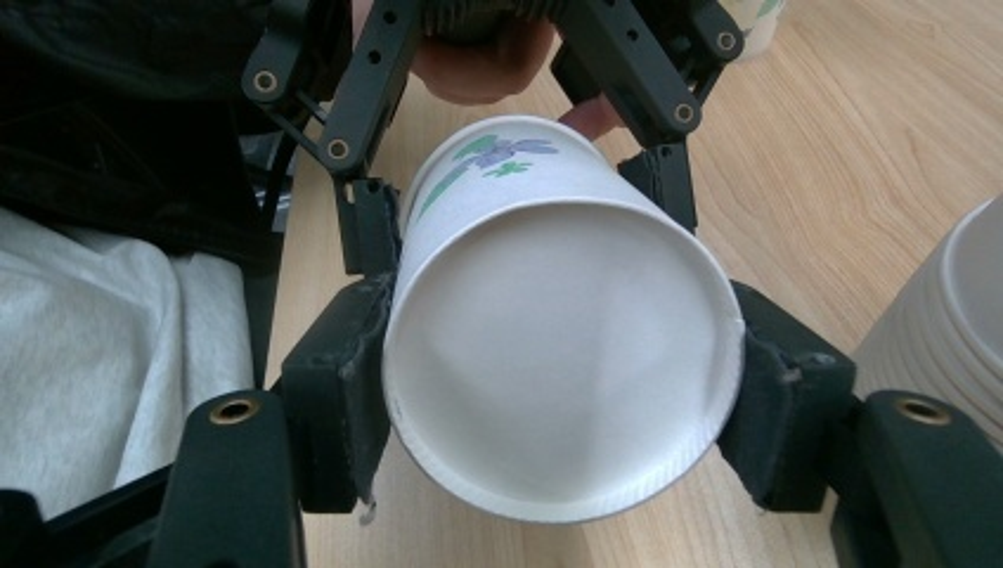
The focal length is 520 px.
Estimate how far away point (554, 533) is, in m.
0.191
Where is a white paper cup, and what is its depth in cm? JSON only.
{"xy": [561, 349], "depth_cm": 7.5}
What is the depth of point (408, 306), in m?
0.073
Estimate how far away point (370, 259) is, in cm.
12.2
